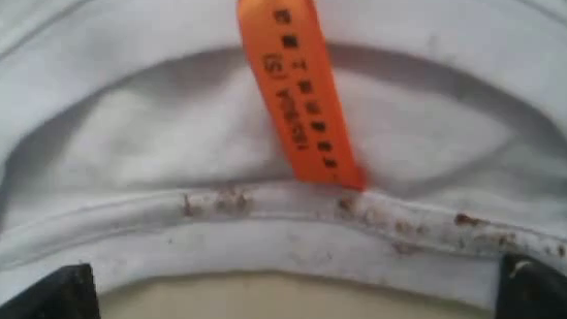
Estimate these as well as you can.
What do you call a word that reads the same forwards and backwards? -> It is called a palindrome.
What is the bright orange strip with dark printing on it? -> It looks like a tag or label.
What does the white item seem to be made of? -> It seems to be made of cloth.
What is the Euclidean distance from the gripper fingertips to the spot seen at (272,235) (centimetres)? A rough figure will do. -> 2
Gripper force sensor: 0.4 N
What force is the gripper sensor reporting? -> 0.4 N
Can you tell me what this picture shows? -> It shows a close view of white fabric with brownish stains along a seam, an orange printed tag lying over it, and dark gripper tips at the lower corners.
